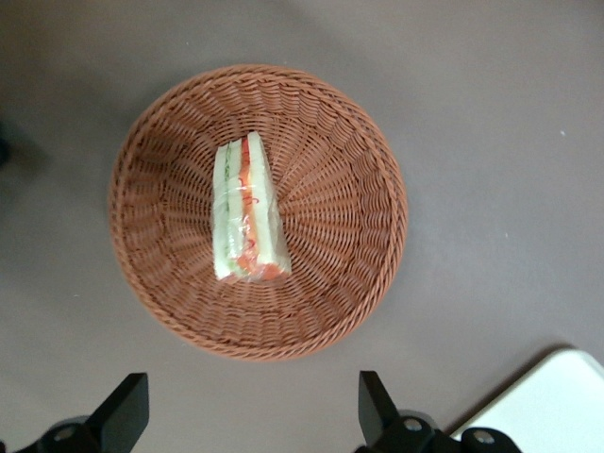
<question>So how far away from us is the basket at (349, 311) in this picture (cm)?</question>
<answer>37.6 cm</answer>
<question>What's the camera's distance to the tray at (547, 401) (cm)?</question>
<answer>44.4 cm</answer>
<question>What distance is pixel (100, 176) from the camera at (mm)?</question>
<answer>408 mm</answer>
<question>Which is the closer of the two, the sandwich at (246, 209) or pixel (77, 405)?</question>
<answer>The sandwich at (246, 209)</answer>
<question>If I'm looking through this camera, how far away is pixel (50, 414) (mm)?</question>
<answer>470 mm</answer>
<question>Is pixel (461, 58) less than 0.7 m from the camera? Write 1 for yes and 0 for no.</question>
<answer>1</answer>
